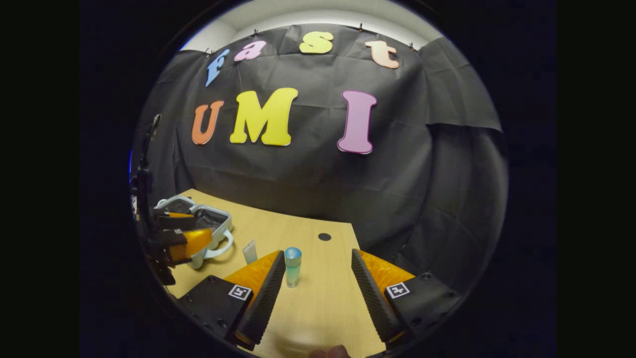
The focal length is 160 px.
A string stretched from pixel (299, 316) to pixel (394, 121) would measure 958 millimeters.
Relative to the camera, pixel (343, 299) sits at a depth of 341 millimeters.
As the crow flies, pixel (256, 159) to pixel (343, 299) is 758 millimeters.
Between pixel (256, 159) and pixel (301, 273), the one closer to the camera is pixel (301, 273).
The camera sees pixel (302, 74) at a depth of 625 millimeters.
